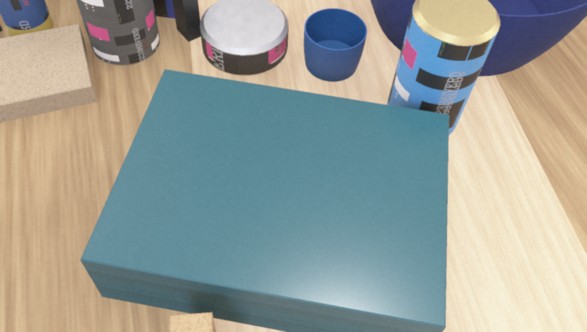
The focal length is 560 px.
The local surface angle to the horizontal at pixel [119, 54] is 90°.
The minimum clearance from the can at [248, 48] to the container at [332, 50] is 0.016 m.
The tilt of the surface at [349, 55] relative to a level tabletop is 89°.
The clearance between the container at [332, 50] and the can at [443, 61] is 0.043 m.
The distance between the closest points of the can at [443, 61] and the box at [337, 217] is 0.016 m.
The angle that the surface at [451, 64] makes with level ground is 90°.
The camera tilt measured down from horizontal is 54°.
